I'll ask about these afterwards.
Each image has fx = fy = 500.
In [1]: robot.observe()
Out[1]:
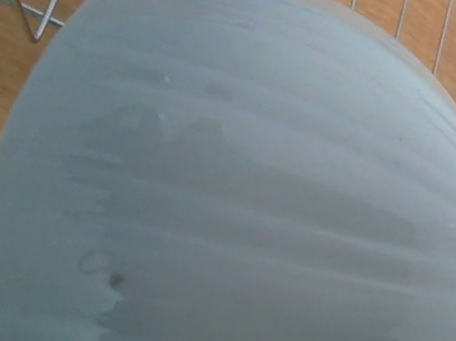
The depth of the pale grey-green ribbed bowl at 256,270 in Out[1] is 6.1 centimeters.
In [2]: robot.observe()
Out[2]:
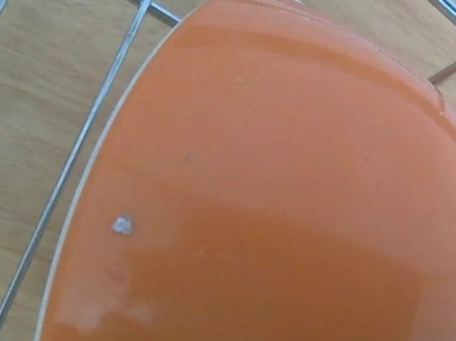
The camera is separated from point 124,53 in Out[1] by 7.2 centimeters.
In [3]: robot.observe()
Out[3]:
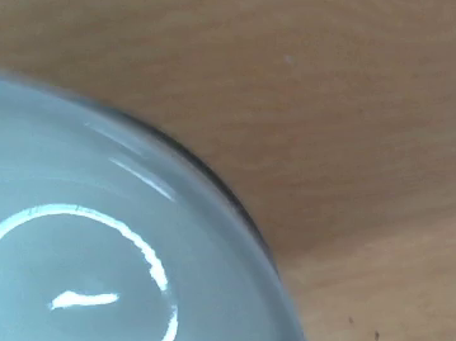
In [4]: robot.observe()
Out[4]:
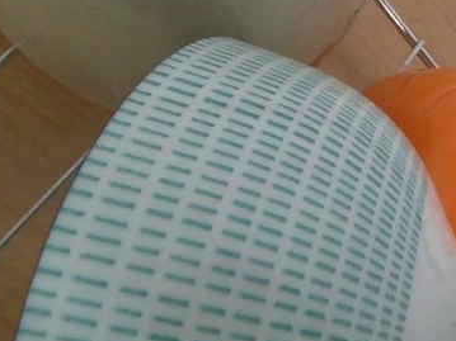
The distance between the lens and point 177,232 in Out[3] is 13.5 centimeters.
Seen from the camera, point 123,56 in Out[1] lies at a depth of 7.2 centimeters.
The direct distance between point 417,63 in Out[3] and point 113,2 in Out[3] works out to 10.2 centimeters.
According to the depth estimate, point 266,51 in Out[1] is 7.2 centimeters from the camera.
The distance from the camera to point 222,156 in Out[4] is 7.1 centimeters.
